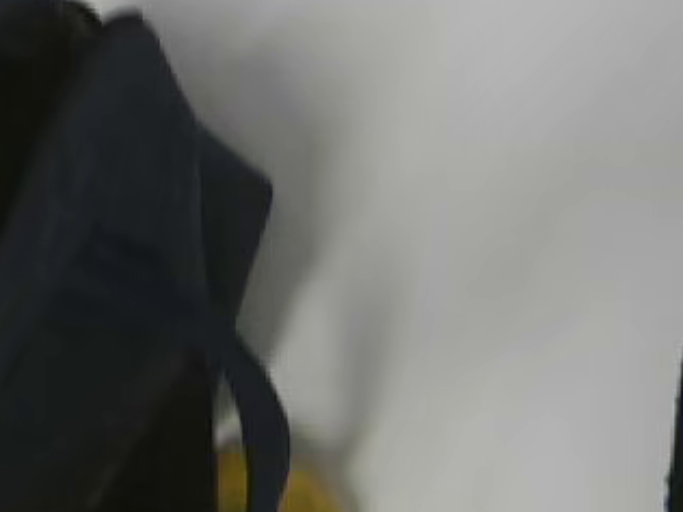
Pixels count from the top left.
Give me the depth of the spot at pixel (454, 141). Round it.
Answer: 46 cm
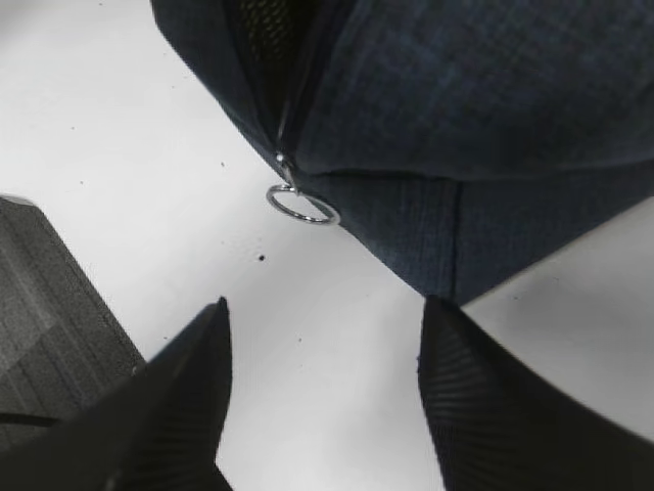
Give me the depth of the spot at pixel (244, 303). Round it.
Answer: 26 cm
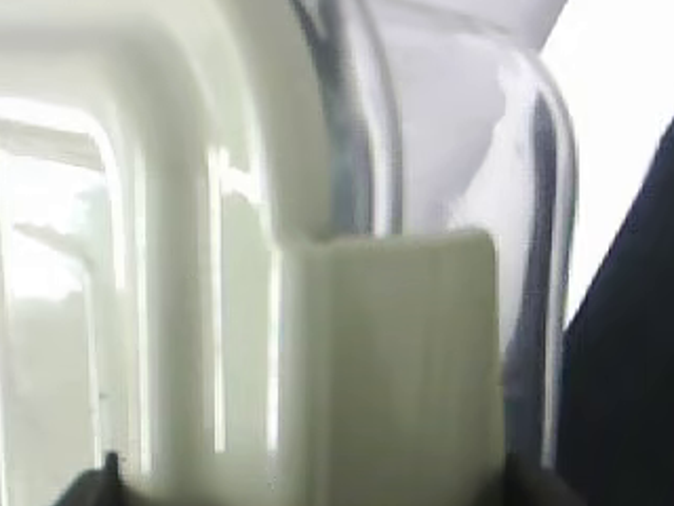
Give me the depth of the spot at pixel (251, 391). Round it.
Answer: 9 cm
